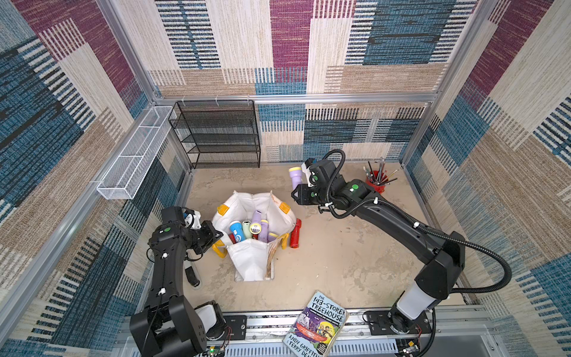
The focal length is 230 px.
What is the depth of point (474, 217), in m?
0.809
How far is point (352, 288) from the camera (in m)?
0.832
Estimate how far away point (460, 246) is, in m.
0.444
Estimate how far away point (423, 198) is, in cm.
111.9
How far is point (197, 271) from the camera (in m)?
0.874
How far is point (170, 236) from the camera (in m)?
0.564
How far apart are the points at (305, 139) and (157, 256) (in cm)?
85.0
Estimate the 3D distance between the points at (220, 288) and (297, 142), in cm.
75.3
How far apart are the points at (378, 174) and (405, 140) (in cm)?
30.5
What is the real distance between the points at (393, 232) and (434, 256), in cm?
8.5
